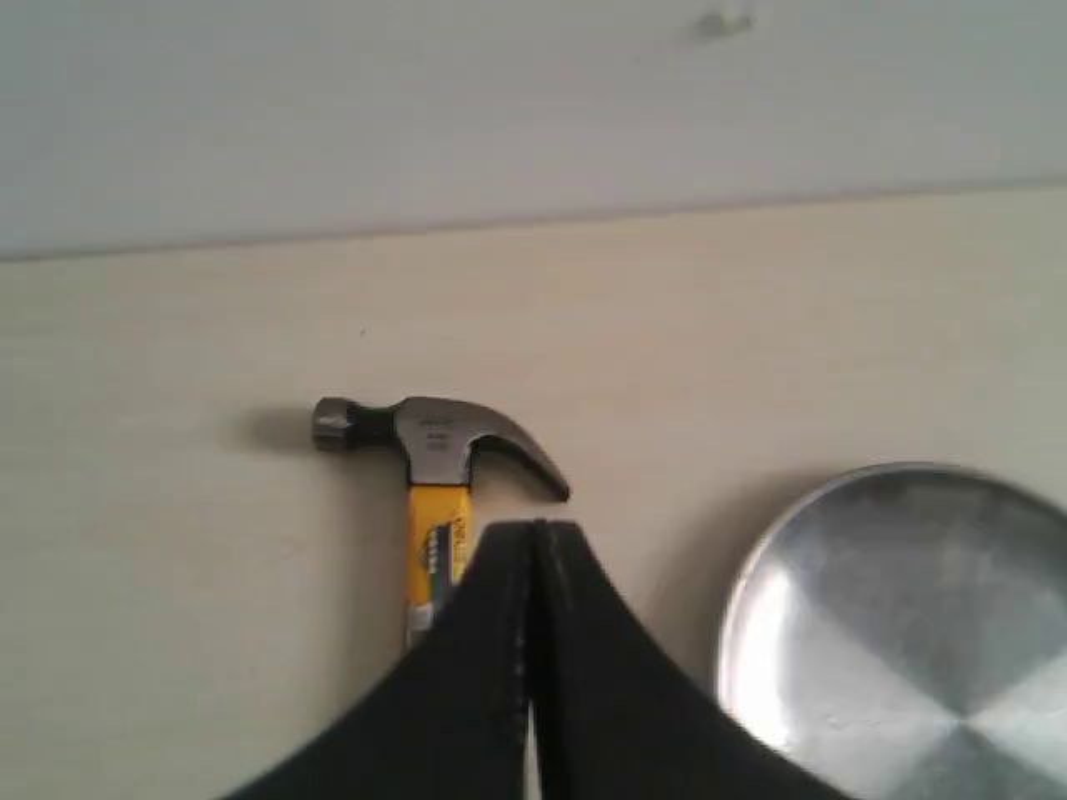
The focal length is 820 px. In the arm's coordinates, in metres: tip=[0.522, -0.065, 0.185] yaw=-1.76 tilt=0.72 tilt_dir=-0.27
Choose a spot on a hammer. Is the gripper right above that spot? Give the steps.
Hammer: at (439, 434)
Going straight down, the gripper lands at: (493, 634)
Offset right in the image ~ -0.023 m
Offset up in the image ~ 0.074 m
Image right, in the arm's axes = (cos(yaw), sin(yaw)) = (cos(-1.76), sin(-1.76)) = (-0.188, -0.982)
Image up, in the arm's axes = (-sin(yaw), cos(yaw)) = (0.982, -0.188)
Move = offset right * image right + offset up * image up = -0.023 * (-0.188, -0.982) + 0.074 * (0.982, -0.188) = (0.077, 0.009) m
Target = tip + move = (0.522, -0.065) + (0.077, 0.009) = (0.599, -0.056) m
Length of the move = sqrt(0.077**2 + 0.009**2) = 0.078 m
Lined up (within 0.02 m)? 0.078 >= 0.02, so no
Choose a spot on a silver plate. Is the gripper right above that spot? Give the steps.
Silver plate: at (894, 640)
Going straight down, the gripper lands at: (493, 634)
Offset right in the image ~ 0.155 m
Offset up in the image ~ -0.001 m
Image right, in the arm's axes = (cos(yaw), sin(yaw)) = (cos(-1.76), sin(-1.76)) = (-0.188, -0.982)
Image up, in the arm's axes = (-sin(yaw), cos(yaw)) = (0.982, -0.188)
Move = offset right * image right + offset up * image up = 0.155 * (-0.188, -0.982) + (-0.001) * (0.982, -0.188) = (-0.030, -0.152) m
Target = tip + move = (0.522, -0.065) + (-0.030, -0.152) = (0.492, -0.217) m
Length of the move = sqrt((-0.030)**2 + (-0.152)**2) = 0.155 m
Lined up (within 0.02 m)? 0.155 >= 0.02, so no
